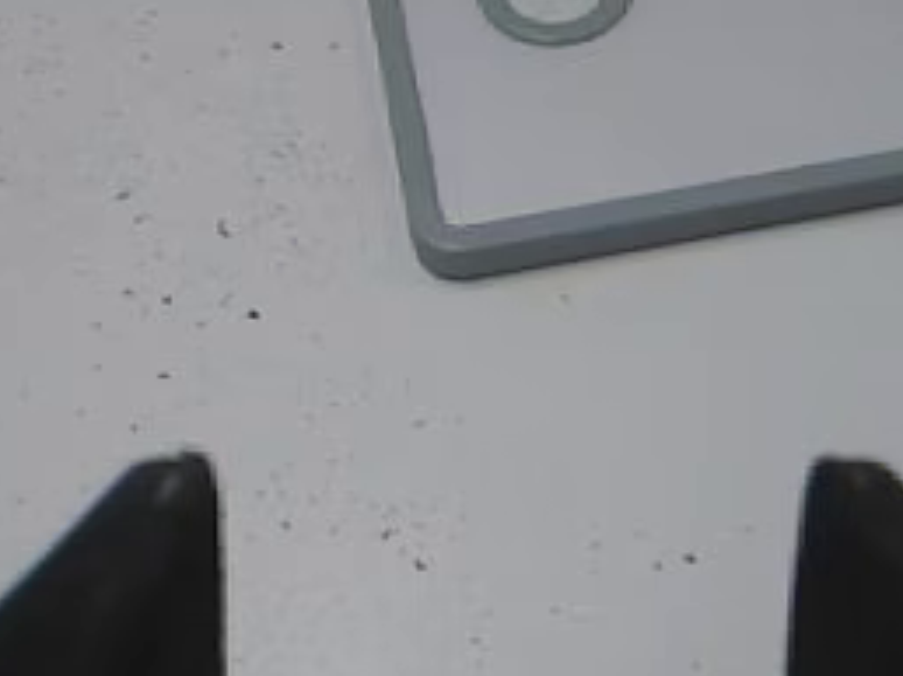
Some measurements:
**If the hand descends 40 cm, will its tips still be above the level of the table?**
no

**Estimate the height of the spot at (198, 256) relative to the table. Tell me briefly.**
It's 0 cm up.

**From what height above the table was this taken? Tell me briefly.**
The camera is at 34 cm.

